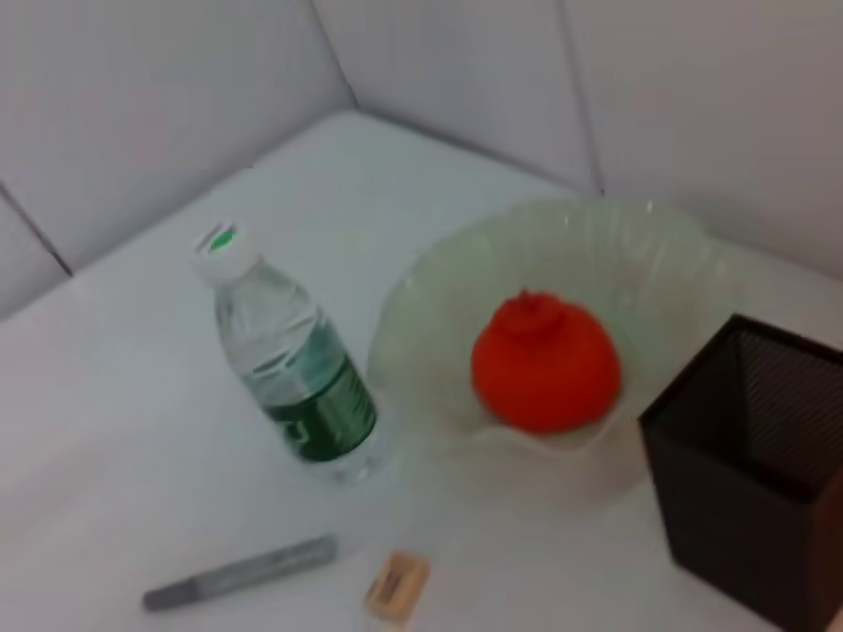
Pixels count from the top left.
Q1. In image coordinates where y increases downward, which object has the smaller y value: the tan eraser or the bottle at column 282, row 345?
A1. the bottle

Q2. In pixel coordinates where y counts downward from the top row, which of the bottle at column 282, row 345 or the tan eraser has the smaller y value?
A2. the bottle

